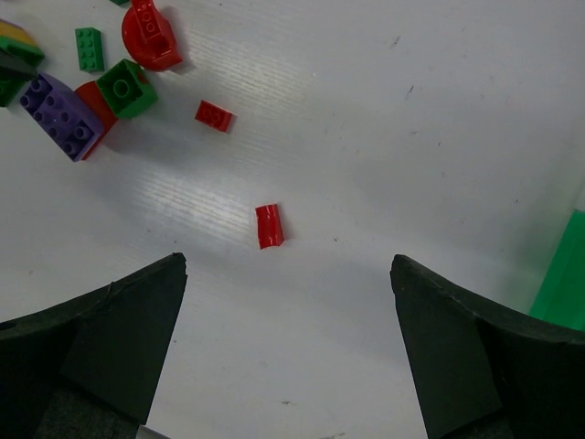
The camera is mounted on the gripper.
Sharing only one half of the picture, right or left, which half would mostly show the green square brick at (126, 91)?
[A] left [B] right
A

After a quarter turn to the right, which edge would the purple brick at (49, 101) be closer to, the top or bottom?
[A] top [B] bottom
A

